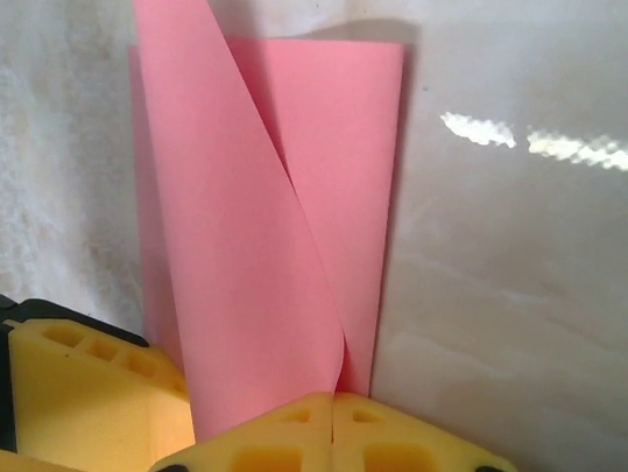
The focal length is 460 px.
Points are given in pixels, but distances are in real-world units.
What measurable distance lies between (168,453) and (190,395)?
2.1 cm

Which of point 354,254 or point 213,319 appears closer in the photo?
point 354,254

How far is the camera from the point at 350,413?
3.14 inches

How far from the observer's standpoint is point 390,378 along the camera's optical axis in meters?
0.082

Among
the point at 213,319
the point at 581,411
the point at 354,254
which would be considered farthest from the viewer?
the point at 213,319

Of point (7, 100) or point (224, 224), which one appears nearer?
point (224, 224)

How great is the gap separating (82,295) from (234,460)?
0.158 m

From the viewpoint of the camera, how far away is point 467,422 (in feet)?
0.236

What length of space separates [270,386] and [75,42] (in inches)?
5.23

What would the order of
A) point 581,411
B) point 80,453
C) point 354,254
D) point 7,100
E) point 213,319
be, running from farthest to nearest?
1. point 7,100
2. point 80,453
3. point 213,319
4. point 354,254
5. point 581,411

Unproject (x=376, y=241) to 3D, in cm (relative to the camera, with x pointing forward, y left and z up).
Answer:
(7.7, -1.1, -0.1)

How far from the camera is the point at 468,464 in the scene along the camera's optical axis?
0.062 meters

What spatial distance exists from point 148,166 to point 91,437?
7.5 cm

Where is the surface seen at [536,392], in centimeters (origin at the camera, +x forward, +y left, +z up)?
(6.3, -3.2, -2.2)

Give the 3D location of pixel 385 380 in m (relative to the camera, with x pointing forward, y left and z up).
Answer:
(0.083, -0.013, -0.026)

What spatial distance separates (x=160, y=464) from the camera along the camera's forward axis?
0.212 feet

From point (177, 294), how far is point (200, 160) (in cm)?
3.4

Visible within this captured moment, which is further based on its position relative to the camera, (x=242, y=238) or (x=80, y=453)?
(x=80, y=453)

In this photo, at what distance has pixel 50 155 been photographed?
0.194m

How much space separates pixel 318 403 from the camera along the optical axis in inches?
3.28

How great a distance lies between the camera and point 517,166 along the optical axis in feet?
0.195

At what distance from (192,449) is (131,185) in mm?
97

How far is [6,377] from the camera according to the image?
0.120 m
